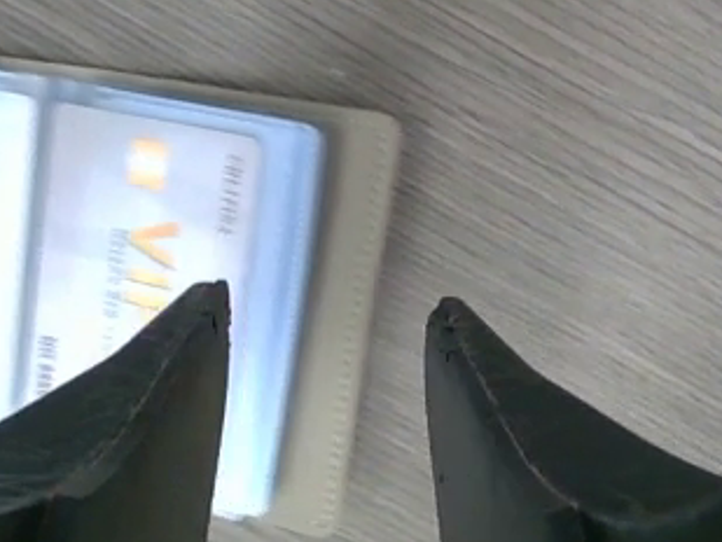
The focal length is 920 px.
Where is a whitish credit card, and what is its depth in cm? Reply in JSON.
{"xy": [146, 216], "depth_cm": 21.9}
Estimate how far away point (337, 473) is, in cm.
23.7
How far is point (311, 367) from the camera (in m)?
0.233
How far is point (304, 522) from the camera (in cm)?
24.0
